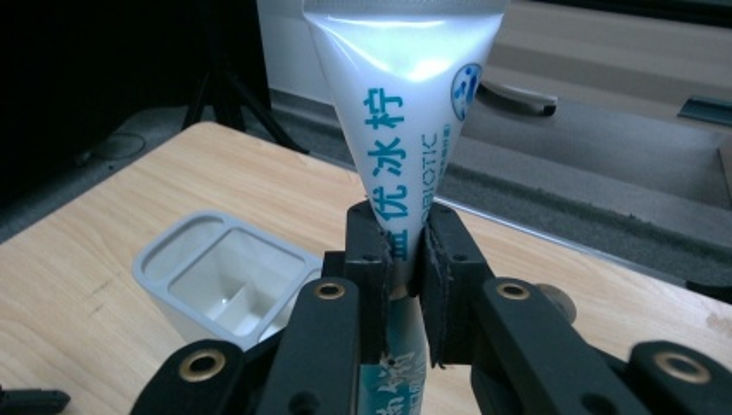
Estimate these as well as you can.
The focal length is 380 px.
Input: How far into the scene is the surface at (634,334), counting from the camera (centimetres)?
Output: about 34.4 centimetres
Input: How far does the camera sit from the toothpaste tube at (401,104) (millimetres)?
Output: about 72 millimetres
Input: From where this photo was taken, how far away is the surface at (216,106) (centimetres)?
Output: about 153.1 centimetres
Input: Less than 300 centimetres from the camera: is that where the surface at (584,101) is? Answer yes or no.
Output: yes
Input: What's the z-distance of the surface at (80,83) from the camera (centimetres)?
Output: about 132.9 centimetres
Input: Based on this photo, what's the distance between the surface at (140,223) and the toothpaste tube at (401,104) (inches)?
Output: about 18.1 inches
